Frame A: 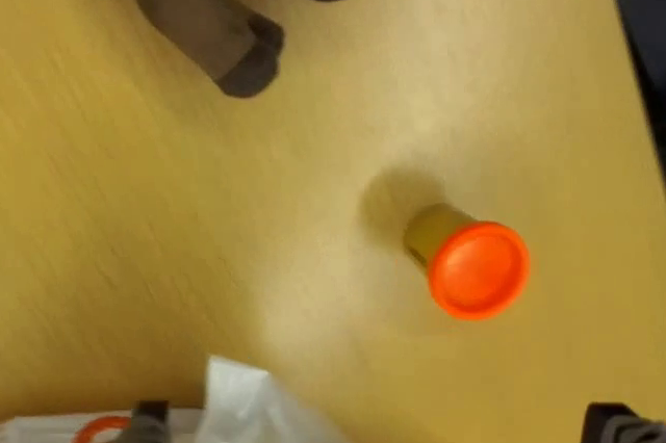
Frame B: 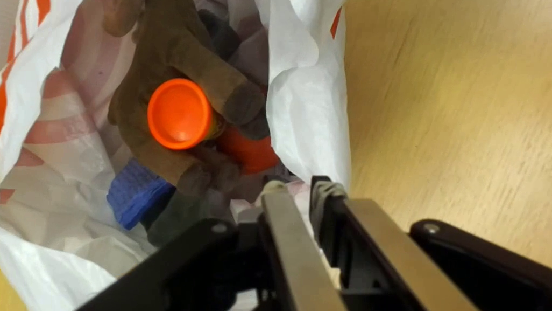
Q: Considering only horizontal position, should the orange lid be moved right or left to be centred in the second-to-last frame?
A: left
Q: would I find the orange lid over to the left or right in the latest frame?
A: left
